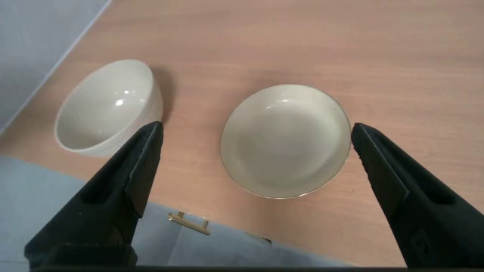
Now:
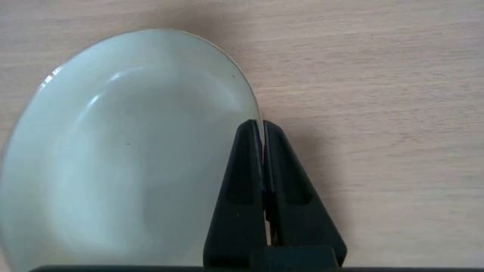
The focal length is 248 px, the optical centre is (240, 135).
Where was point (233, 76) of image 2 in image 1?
[341, 108]
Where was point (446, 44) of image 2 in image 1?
[475, 114]
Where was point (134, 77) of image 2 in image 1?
[287, 101]
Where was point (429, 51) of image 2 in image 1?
[462, 117]
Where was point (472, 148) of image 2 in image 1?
[477, 171]
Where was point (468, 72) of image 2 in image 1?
out of view
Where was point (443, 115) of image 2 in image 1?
[463, 151]
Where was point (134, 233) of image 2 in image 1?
[272, 174]
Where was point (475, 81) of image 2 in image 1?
out of view
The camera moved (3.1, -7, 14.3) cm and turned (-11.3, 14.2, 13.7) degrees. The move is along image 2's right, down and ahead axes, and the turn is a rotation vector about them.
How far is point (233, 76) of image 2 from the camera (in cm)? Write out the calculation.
Same point in image 1: (341, 108)
Lens distortion: small
Without the rotation = (341, 108) rotated by (11.3, -14.2, -13.7) degrees = (263, 44)
Disparity in y = 44 - 76 = -32 px
Pixels from centre = 44 - 135 = -91 px
Depth = (focal length · move down - pixels from centre · move ahead) / disparity = (248 · (-7) - (-91) · 14.3) / (-32) = (-1736 - (-1301.3)) / (-32) = -434.7 / (-32) = 13.6 cm
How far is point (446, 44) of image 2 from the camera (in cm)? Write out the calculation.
Same point in image 1: (475, 114)
Lens distortion: small
Without the rotation = (475, 114) rotated by (11.3, -14.2, -13.7) degrees = (373, 29)
Disparity in x = 373 - 446 = -73 px
Pixels from centre = 373 - 240 = 133 px
Depth = (focal length · move right - pixels from centre · move ahead) / disparity = (248 · 3.1 - 133 · 14.3) / (-73) = (768.8 - 1901.9) / (-73) = -1133.1 / (-73) = 15.5 cm
